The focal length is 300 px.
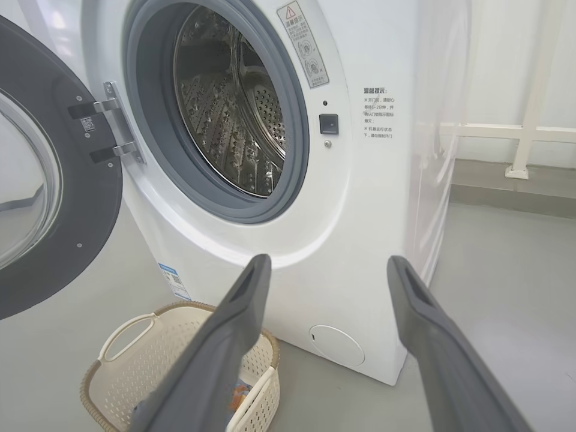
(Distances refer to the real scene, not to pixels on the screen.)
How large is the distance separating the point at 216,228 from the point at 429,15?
436 millimetres

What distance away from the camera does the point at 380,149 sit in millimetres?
291

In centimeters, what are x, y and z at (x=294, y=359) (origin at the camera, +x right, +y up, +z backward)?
(1.2, -29.0, -57.7)

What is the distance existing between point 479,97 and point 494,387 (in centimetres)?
122.5

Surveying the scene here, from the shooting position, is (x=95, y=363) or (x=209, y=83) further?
(x=209, y=83)

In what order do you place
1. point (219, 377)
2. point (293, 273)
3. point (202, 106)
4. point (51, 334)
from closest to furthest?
point (219, 377) < point (293, 273) < point (202, 106) < point (51, 334)

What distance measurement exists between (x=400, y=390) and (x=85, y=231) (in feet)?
2.00

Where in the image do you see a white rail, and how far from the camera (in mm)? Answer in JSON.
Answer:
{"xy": [567, 138], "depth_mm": 847}

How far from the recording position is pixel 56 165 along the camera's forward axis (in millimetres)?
482

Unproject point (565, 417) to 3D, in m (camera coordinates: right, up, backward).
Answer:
(0.438, -0.318, -0.384)

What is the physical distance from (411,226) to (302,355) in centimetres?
38.5

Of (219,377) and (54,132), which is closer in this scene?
(219,377)

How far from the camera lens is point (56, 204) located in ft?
1.61

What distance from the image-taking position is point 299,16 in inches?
11.72

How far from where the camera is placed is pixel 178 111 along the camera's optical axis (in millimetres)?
568

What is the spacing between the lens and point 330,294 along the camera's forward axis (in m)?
0.43

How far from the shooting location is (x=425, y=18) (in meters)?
0.23

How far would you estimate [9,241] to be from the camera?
0.47 m
